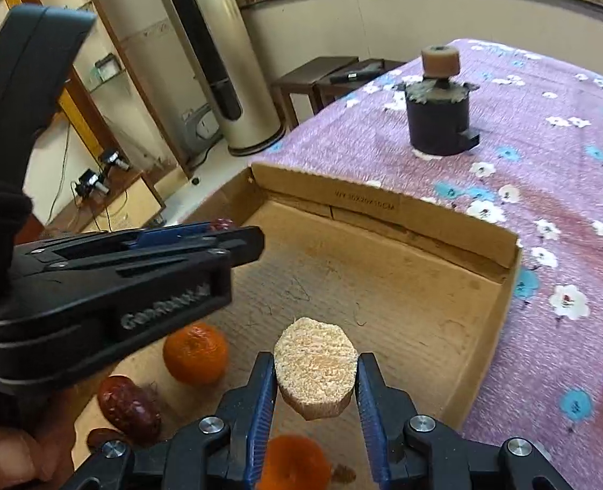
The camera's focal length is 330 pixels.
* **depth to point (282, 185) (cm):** 24.8
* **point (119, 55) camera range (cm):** 136.9
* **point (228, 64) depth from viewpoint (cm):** 156.3
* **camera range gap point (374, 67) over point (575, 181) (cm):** 97.6
